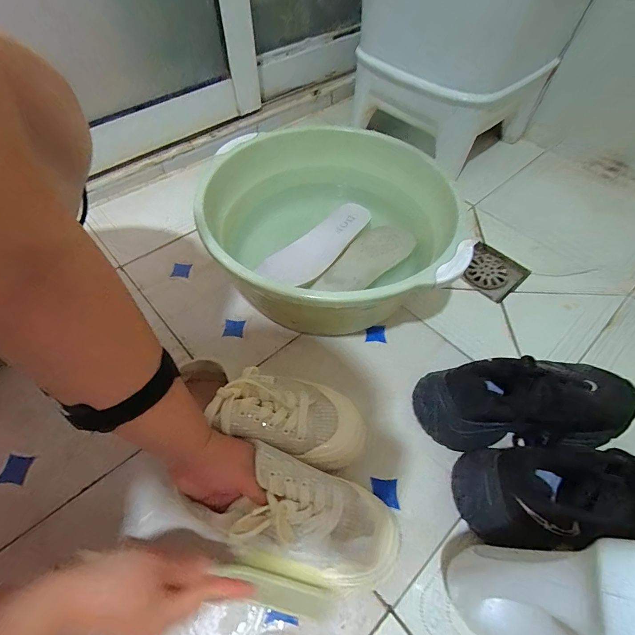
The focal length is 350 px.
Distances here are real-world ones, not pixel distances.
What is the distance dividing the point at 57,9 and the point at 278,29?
0.449 m

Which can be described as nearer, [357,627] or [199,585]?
[199,585]

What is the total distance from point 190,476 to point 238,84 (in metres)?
0.754

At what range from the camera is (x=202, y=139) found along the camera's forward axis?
2.474ft

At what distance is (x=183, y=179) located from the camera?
2.412ft

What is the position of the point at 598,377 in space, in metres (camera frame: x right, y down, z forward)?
(0.336, 0.072, 0.427)

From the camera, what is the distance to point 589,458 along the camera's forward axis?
336 millimetres

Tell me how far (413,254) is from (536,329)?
23.3 centimetres

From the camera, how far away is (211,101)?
73.3 cm

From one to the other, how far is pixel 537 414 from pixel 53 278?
1.492ft

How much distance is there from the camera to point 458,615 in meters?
0.351

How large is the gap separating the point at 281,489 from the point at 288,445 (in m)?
0.046

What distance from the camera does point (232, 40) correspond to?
26.44 inches

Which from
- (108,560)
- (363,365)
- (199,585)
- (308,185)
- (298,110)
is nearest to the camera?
(108,560)

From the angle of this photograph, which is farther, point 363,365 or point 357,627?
point 363,365

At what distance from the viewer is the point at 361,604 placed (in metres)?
0.351

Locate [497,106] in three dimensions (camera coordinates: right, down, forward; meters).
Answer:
(0.342, -0.402, 0.671)

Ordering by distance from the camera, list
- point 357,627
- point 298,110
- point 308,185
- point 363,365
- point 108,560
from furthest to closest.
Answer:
point 298,110 > point 308,185 > point 363,365 > point 357,627 > point 108,560

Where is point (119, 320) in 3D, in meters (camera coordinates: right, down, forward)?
(-0.145, 0.002, 0.257)

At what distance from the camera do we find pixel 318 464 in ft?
1.293

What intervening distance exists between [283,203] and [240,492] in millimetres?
490

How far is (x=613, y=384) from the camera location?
423 mm

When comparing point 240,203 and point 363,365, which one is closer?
point 363,365
